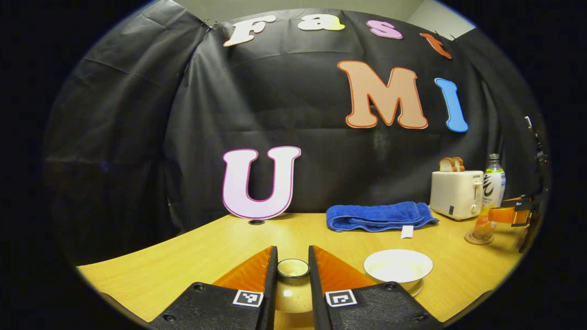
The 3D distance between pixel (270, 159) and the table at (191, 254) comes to 19 in.
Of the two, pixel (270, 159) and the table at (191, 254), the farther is pixel (270, 159).
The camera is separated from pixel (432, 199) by 19 in.
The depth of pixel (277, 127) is 26 in.
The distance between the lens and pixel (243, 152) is 25 in.
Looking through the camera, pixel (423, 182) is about 21 in away.
